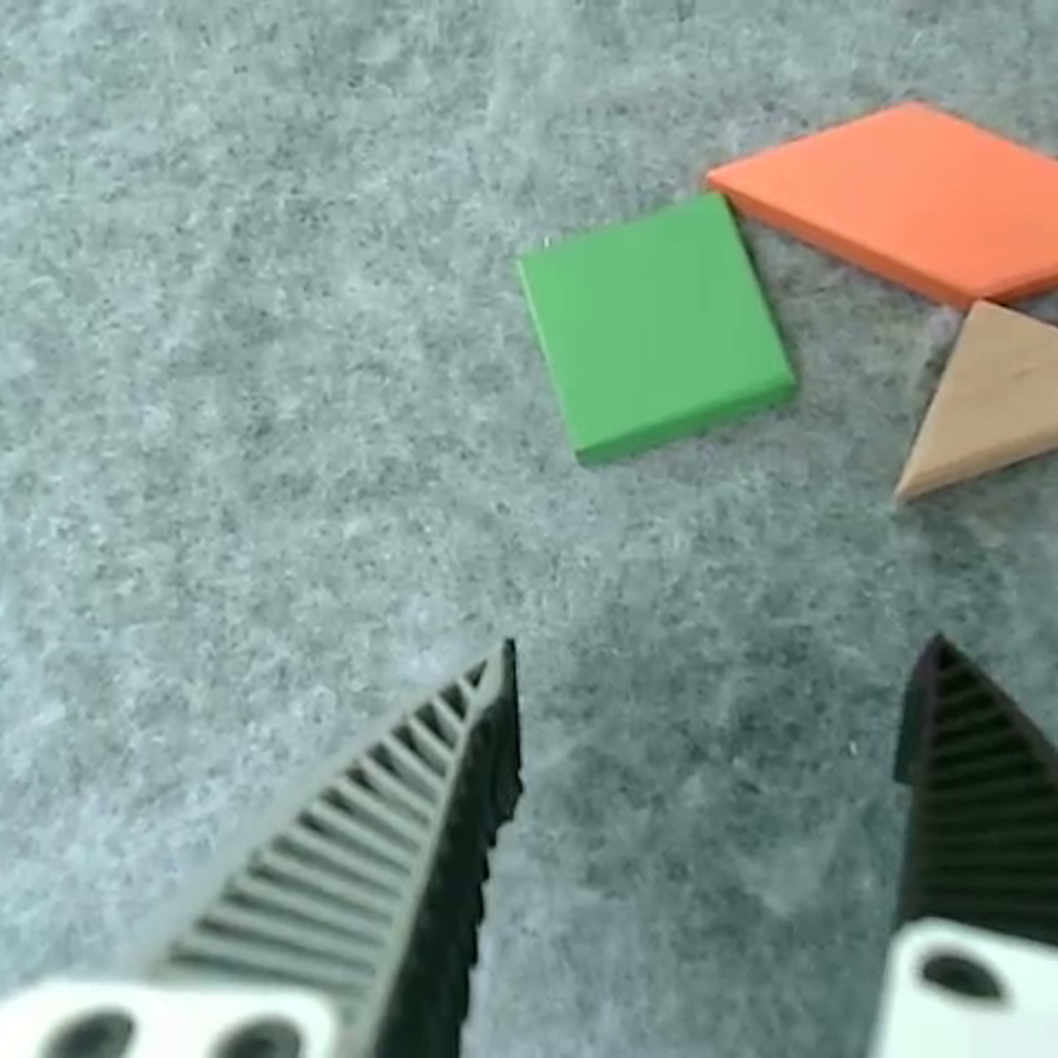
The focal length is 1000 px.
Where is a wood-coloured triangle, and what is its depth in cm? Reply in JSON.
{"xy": [1041, 395], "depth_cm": 13.7}
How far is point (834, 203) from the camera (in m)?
0.148
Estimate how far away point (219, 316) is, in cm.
15.5
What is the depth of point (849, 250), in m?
0.148
